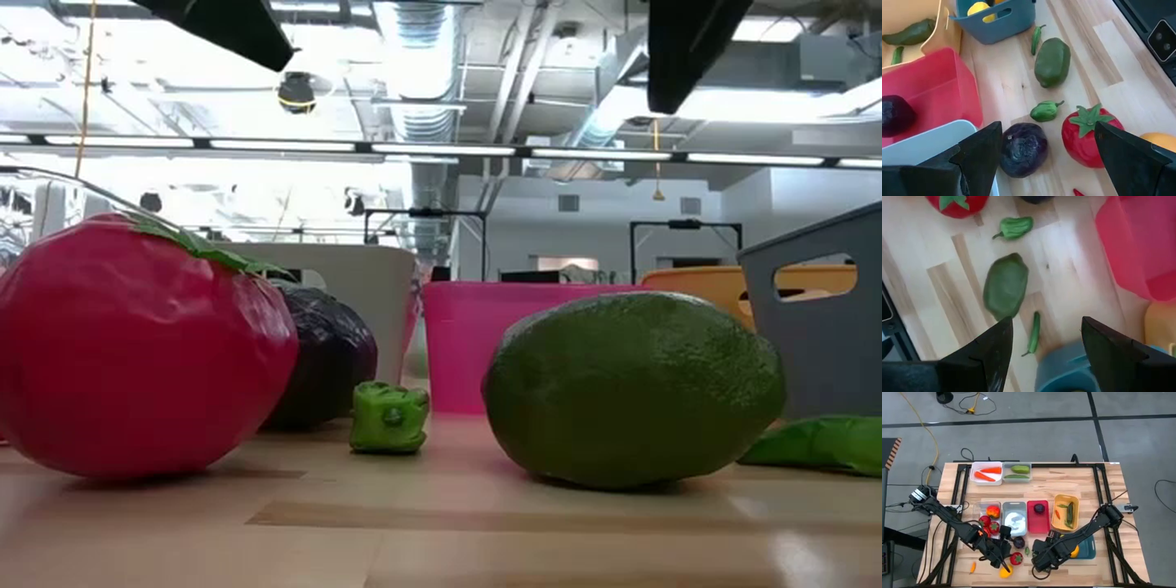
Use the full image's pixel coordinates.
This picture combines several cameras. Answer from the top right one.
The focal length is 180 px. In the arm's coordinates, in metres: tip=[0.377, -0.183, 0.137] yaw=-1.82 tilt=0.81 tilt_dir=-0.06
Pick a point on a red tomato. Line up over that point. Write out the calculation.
Red tomato: pixel (1090, 143)
Spot straight below the gripper: (1061, 158)
Offset right in the picture: about 0.032 m
Offset up in the picture: about 0.007 m
Picture right, in the arm's axes = (cos(yaw), sin(yaw)) = (cos(-1.82), sin(-1.82)) = (-0.247, -0.969)
Picture up, in the arm's axes = (-sin(yaw), cos(yaw)) = (0.969, -0.247)
Move = offset right * picture right + offset up * picture up = 0.032 * (-0.247, -0.969) + 0.007 * (0.969, -0.247) = (-0.001, -0.033) m
Target = tip + move = (0.377, -0.183) + (-0.001, -0.033) = (0.376, -0.216) m
Length of the move = sqrt((-0.001)^2 + (-0.033)^2) = 0.033 m
Lined up before the move (within 0.02 m)? 0.033 >= 0.02, so no
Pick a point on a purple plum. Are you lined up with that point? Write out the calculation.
Purple plum: pixel (1024, 148)
Spot straight below the gripper: (1061, 158)
Offset right in the picture: about -0.036 m
Offset up in the picture: about 0.005 m
Picture right, in the arm's axes = (cos(yaw), sin(yaw)) = (cos(-1.82), sin(-1.82)) = (-0.247, -0.969)
Picture up, in the arm's axes = (-sin(yaw), cos(yaw)) = (0.969, -0.247)
Move = offset right * picture right + offset up * picture up = -0.036 * (-0.247, -0.969) + 0.005 * (0.969, -0.247) = (0.014, 0.034) m
Target = tip + move = (0.377, -0.183) + (0.014, 0.034) = (0.391, -0.149) m
Length of the move = sqrt(0.014^2 + 0.034^2) = 0.037 m
Lined up (within 0.02 m)? 0.037 >= 0.02, so no
